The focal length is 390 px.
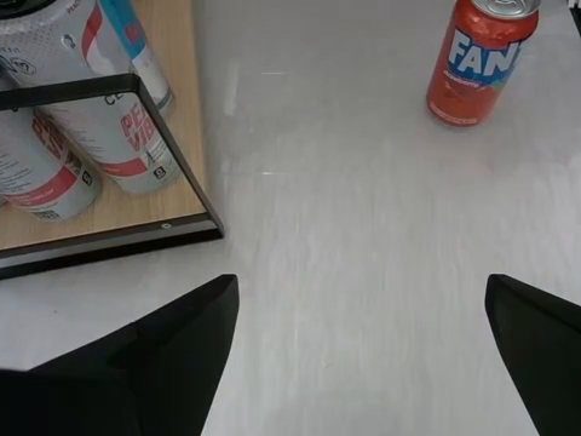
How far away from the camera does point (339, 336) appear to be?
30.0 cm

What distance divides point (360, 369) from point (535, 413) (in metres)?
0.219

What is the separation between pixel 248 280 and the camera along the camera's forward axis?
1.067 ft

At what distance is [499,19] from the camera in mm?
275

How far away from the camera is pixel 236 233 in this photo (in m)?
0.345

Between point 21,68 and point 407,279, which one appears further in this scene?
point 407,279

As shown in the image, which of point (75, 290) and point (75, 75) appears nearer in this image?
point (75, 75)

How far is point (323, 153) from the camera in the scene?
374 mm

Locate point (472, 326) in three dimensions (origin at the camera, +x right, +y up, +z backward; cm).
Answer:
(14.3, -8.5, -29.4)

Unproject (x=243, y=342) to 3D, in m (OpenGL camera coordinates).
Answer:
(-0.035, -0.095, -0.304)

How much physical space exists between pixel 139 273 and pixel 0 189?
113 mm

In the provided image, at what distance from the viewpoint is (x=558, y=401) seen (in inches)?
2.87

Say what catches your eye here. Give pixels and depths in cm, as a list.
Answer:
- Fanta can (479,61): 30.0 cm

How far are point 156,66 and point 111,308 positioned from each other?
7.75 inches

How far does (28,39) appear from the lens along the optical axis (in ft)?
0.613

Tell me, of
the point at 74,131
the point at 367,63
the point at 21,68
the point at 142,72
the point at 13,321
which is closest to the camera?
the point at 21,68

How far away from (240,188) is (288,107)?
0.103 metres

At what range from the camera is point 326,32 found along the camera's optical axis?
0.446 m
